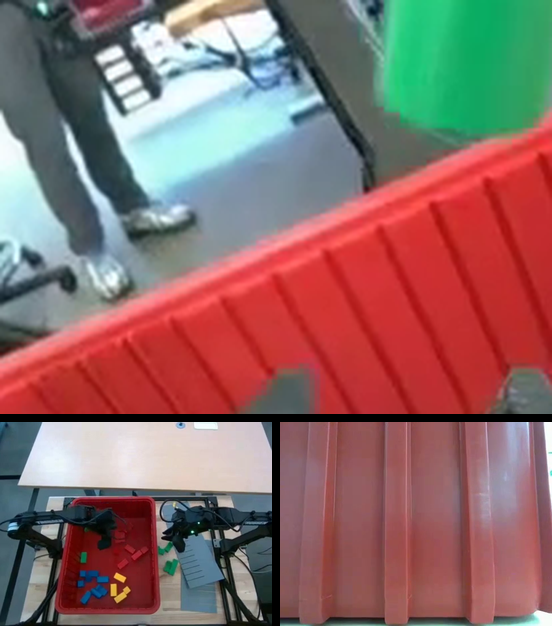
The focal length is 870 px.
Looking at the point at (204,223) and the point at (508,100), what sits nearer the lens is the point at (508,100).
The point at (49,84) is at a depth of 2660 millimeters.
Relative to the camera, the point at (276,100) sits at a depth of 3559 millimeters.
